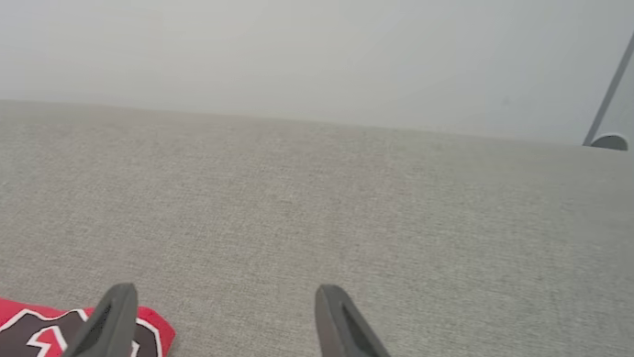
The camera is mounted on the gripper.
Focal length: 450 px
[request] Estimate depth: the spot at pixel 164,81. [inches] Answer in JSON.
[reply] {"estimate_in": 26.4}
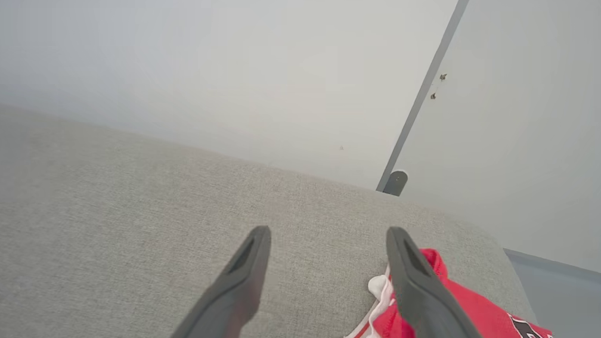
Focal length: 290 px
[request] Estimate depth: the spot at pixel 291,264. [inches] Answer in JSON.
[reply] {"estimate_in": 11.7}
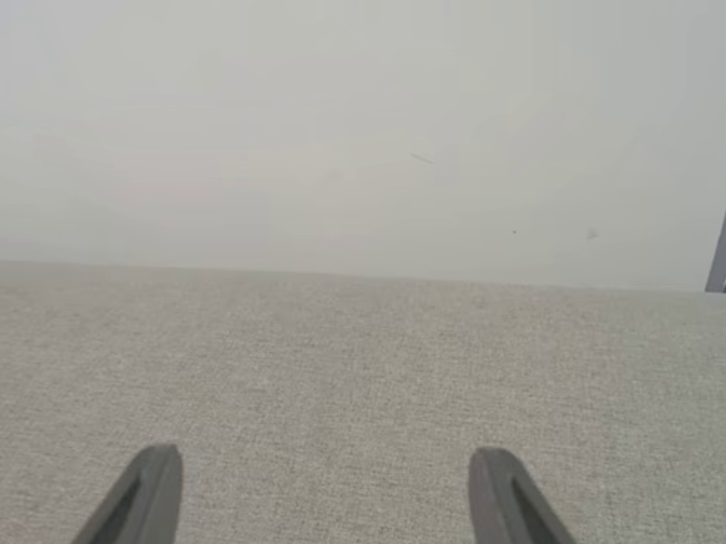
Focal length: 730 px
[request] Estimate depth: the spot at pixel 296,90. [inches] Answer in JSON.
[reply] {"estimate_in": 25.0}
